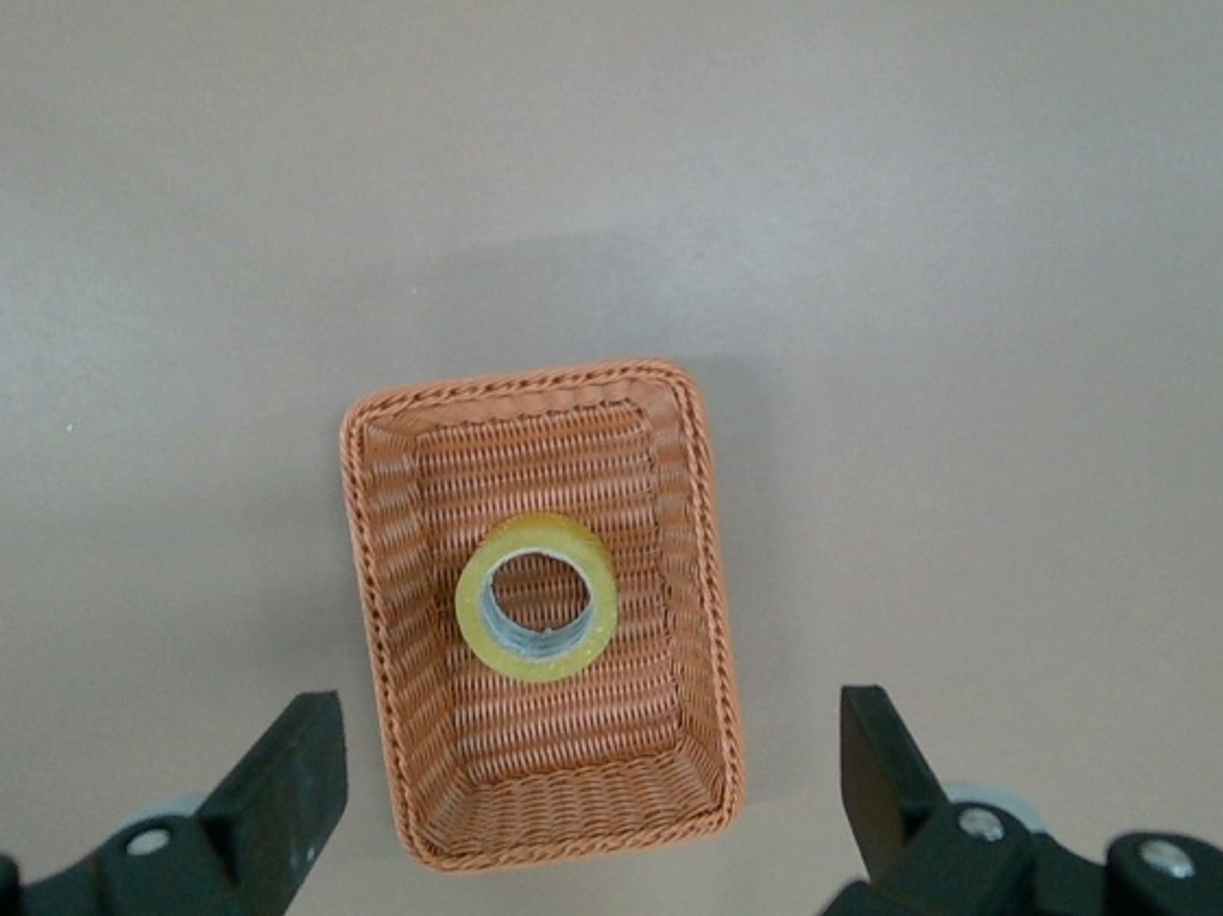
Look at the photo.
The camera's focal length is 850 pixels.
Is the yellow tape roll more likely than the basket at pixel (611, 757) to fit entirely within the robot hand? yes
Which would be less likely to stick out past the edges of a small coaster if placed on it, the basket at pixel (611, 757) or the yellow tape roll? the yellow tape roll
